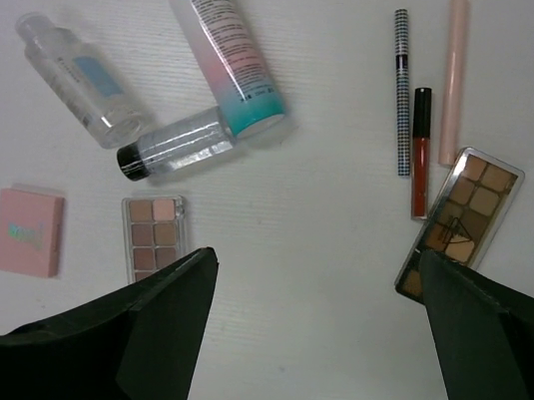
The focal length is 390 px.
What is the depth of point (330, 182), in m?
0.322
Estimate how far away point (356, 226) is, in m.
0.323
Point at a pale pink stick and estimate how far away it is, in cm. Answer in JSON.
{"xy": [460, 5], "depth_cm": 29.7}
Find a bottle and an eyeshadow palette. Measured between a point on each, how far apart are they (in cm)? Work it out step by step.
Bottle: pixel (247, 95), depth: about 27.9 cm
Eyeshadow palette: pixel (482, 185), depth: about 30.5 cm
Offset across the image: about 18.9 cm
Depth offset = 30.5 - 27.9 = 2.6 cm
Distance = sqrt(offset across the image^2 + depth offset^2) = sqrt(18.9^2 + 2.6^2) = 19.1 cm
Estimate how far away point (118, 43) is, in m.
0.327
